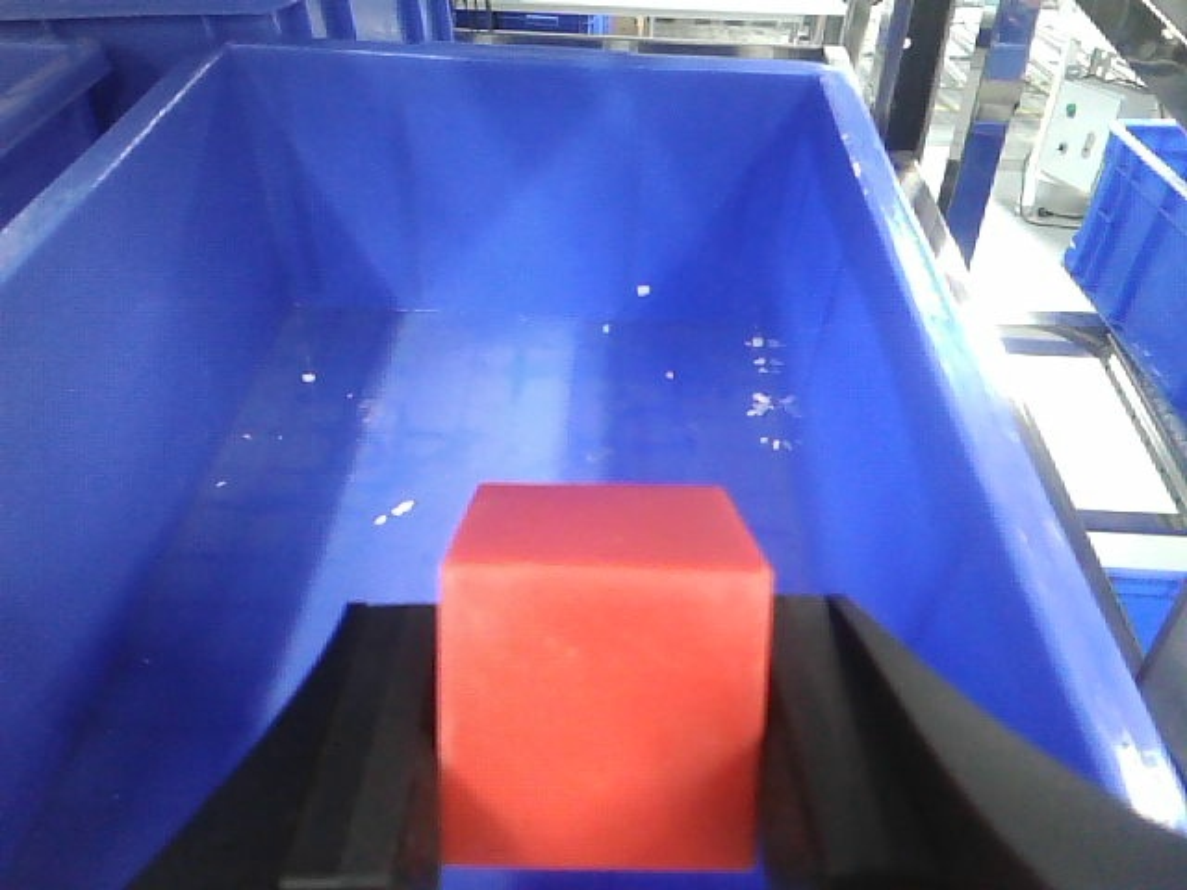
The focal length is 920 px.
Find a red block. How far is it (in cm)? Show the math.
Position in the image: (603, 679)
Opposite edges: (436, 678), (768, 678)
Size in pixels = 768 - 436 = 332 px
True size ≈ 3.5 cm
Distance = focal length · true size / size in pixels = 920 · 3.5 / 332 = 9.7 cm
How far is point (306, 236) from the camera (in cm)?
57.4
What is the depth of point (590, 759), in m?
0.099
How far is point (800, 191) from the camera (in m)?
0.523
